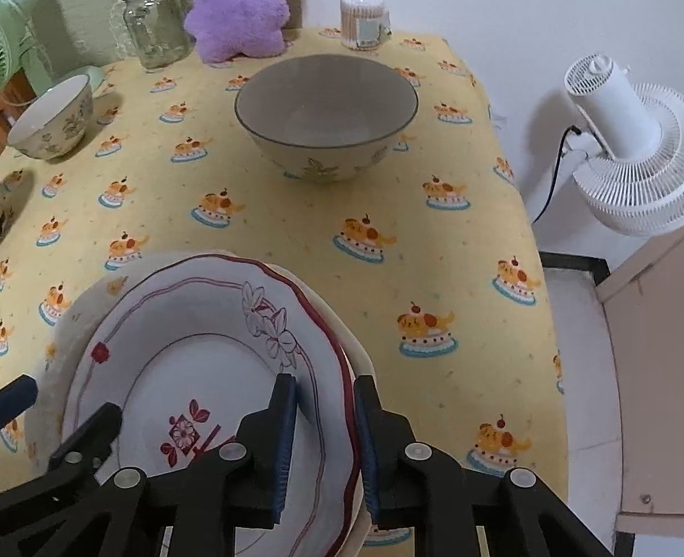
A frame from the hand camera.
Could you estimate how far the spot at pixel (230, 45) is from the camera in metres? 0.344 m
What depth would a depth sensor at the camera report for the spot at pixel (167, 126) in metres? 0.305 m
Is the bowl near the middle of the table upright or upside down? The bowl is upright, with its open side facing up.
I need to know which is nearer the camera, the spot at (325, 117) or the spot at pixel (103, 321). The spot at pixel (103, 321)
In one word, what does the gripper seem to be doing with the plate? Grasping
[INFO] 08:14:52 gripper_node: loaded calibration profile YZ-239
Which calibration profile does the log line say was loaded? The log line says calibration profile YZ-239 was loaded.
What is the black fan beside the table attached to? The fan beside the table is white, not black, and it looks attached to a pale stand or mount by the wall.
